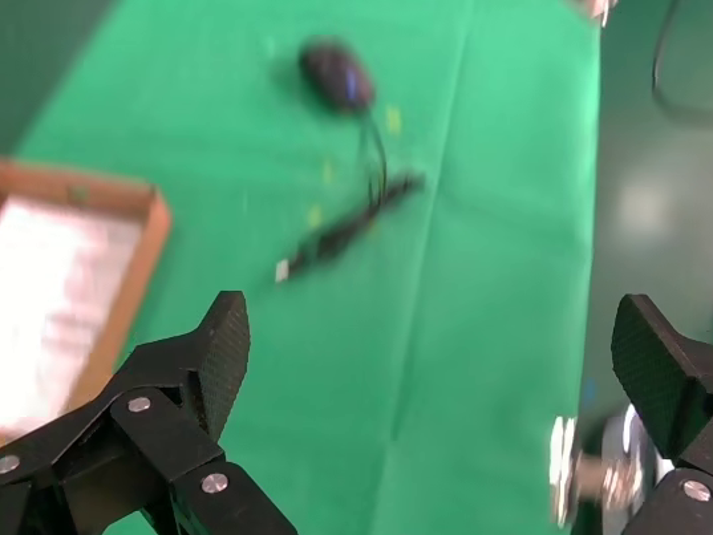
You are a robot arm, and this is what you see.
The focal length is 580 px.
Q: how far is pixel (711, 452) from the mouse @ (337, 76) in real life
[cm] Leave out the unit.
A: 54.5
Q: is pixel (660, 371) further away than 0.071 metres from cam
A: Yes.
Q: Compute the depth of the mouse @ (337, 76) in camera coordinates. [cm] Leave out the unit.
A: 58.1
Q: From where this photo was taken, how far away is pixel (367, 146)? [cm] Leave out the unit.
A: 56.5
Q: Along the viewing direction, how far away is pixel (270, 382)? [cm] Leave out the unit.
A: 46.5
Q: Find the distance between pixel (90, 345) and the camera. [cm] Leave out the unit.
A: 47.9
